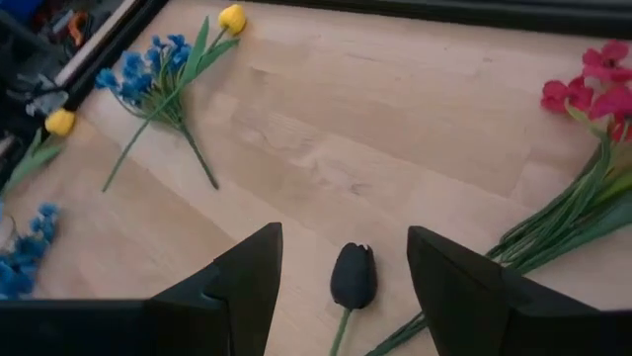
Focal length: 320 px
Who's closer to the camera, the spot at (605, 24) or the spot at (206, 188)?
A: the spot at (206, 188) B: the spot at (605, 24)
B: the spot at (605, 24)

What's the camera depth reading for the spot at (513, 243)?
A: 0.21 m B: 0.55 m C: 0.34 m D: 0.13 m
A: 0.21 m

Work out whether the spot at (140, 305) or the spot at (233, 161) is the more distant one.
A: the spot at (140, 305) B: the spot at (233, 161)
B: the spot at (233, 161)

What distance is there between the spot at (161, 225) and the spot at (513, 243)?
A: 0.21 m B: 0.56 m C: 0.91 m D: 0.34 m
D: 0.34 m

Where along the depth axis is the spot at (141, 113), counting from the camera?
A: 0.89 m B: 1.66 m C: 0.26 m D: 0.48 m
D: 0.48 m

If I'm looking through this camera, how far away is the spot at (161, 225)?
A: 0.36 m B: 0.17 m
A: 0.36 m

What's the as-the-crow-flies distance from the spot at (140, 305) to the spot at (233, 161)?
A: 0.19 m B: 0.59 m C: 0.34 m D: 0.11 m
C: 0.34 m

